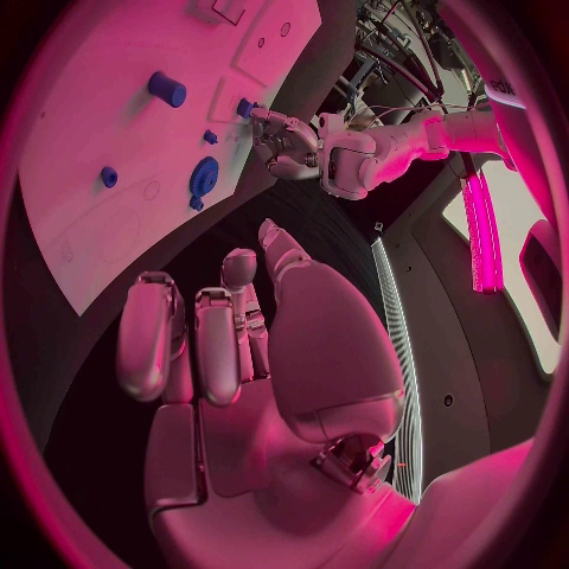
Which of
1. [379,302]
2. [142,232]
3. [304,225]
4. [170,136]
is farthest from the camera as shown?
[379,302]

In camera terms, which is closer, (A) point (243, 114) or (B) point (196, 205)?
(A) point (243, 114)

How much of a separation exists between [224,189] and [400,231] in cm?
303.3

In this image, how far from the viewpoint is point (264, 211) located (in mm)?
1335

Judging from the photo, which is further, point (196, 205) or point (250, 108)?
point (196, 205)

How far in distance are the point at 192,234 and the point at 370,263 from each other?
255.6cm

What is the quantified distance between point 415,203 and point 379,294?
5.670ft

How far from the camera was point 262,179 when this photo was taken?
55.2 centimetres

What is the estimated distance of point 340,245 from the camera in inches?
76.71

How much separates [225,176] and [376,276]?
99.05 inches

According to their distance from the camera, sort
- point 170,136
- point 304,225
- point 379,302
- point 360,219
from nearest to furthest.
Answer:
point 170,136
point 304,225
point 379,302
point 360,219

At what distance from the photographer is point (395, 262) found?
210.2 cm

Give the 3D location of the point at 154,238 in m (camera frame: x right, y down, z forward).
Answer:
(-0.198, -0.058, 0.205)

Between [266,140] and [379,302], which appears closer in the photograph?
[266,140]

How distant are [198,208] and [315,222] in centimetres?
174.2

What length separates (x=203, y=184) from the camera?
0.221m

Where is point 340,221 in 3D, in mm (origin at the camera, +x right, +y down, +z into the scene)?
(925, -769, 2265)

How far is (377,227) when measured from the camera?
2808 millimetres

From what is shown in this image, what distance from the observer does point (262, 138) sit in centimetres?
24.2

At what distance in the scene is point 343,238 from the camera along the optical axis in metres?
2.066

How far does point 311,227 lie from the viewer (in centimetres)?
171.1

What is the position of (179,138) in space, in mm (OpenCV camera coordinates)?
(-120, -141, 139)

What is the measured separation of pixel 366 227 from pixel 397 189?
0.871 m
